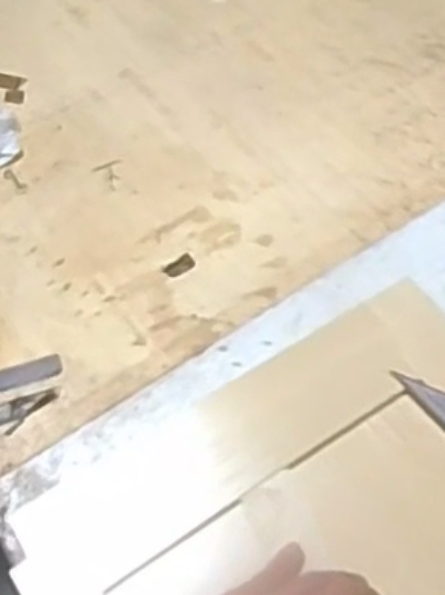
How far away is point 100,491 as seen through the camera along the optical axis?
71.7 centimetres

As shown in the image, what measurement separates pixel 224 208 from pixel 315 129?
0.456 feet

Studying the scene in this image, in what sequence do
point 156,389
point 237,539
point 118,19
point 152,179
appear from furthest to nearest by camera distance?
point 118,19 → point 152,179 → point 156,389 → point 237,539

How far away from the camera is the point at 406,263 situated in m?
0.828

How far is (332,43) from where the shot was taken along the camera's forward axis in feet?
3.370

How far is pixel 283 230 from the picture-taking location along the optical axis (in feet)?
2.860

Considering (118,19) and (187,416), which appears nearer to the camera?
(187,416)

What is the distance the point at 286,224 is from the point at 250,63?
22.7 centimetres

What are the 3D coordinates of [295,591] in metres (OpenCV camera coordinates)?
(0.046, 0.186, 0.597)

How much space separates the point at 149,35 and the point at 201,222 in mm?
278

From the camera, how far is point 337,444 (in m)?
0.717

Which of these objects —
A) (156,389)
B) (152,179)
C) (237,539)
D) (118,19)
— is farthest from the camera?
(118,19)

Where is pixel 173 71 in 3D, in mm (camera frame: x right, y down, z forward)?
(-54, -251, 988)

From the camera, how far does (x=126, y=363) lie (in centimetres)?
79.5

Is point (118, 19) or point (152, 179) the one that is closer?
point (152, 179)

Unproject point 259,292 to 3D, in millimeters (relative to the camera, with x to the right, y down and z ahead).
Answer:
(33, -5, 837)

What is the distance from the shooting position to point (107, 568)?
0.672 metres

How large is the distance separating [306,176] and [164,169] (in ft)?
0.473

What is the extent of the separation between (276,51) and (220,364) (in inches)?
16.40

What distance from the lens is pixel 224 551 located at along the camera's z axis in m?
0.684

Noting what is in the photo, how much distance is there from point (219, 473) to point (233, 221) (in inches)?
10.52

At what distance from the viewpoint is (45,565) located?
0.675 metres

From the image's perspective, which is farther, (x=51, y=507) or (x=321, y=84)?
(x=321, y=84)
